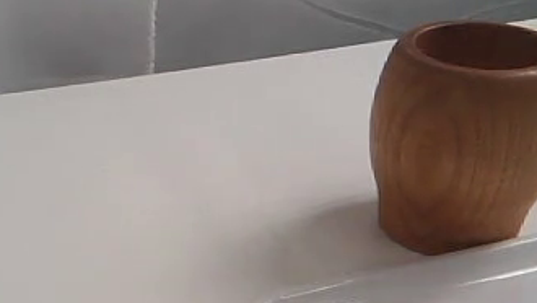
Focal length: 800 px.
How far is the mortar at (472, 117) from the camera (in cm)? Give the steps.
Physical size ~ 11.1 cm
Opposite edges: (472, 21), (472, 246)
Size in pixels = 246 - 21 = 225 px
Distance = focal length * physical size / size in pixels = 800 * 11.1 / 225 = 39.5 cm
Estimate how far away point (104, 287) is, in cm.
43.8
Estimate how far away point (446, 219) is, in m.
0.397
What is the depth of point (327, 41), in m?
0.731
